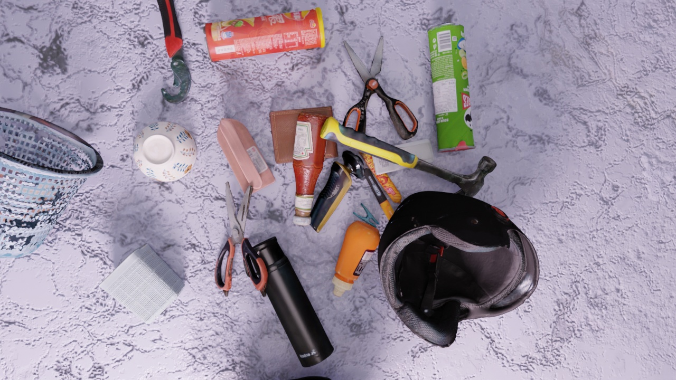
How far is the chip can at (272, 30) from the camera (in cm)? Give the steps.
Edges: (206, 43), (323, 27)
Actual span across the line of sight ≈ 21.8 cm
Span in the image = √((323 − 206)² + (43 − 27)²) = 118 px
Focal length ≈ 480 px
Distance = focal length × actual span / span in the image = 480 × 21.8 / 118 = 88.7 cm
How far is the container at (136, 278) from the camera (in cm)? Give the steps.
Edges: (123, 305), (166, 262)
Actual span across the line of sight ≈ 11.1 cm
Span in the image = √((166 − 123)² + (305 − 262)²) = 61 px
Distance = focal length × actual span / span in the image = 480 × 11.1 / 61 = 87.3 cm
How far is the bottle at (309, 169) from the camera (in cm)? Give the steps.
Edges: (314, 114), (300, 225)
Actual span across the line of sight ≈ 20.7 cm
Span in the image = √((314 − 300)² + (225 − 114)²) = 112 px
Distance = focal length × actual span / span in the image = 480 × 20.7 / 112 = 88.7 cm
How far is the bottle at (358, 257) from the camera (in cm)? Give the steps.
Edges: (362, 221), (339, 296)
Actual span across the line of sight ≈ 15.1 cm
Span in the image = √((362 − 339)² + (296 − 221)²) = 78 px
Distance = focal length × actual span / span in the image = 480 × 15.1 / 78 = 92.9 cm
